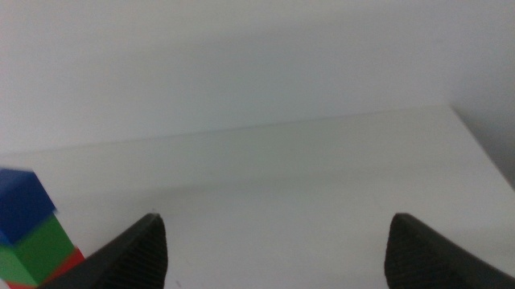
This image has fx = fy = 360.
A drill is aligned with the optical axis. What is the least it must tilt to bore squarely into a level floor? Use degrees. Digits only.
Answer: 59
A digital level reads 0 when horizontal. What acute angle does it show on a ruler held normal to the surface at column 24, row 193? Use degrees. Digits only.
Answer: 0
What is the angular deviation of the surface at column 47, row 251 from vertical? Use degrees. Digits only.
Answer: 3
